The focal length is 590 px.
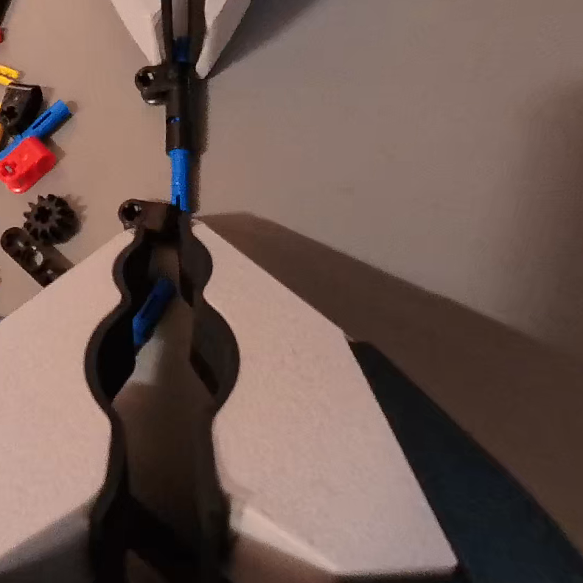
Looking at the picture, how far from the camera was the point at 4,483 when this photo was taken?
6.6 centimetres

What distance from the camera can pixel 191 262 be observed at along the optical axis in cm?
11.9

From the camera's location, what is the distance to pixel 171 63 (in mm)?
153

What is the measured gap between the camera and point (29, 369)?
0.271 ft
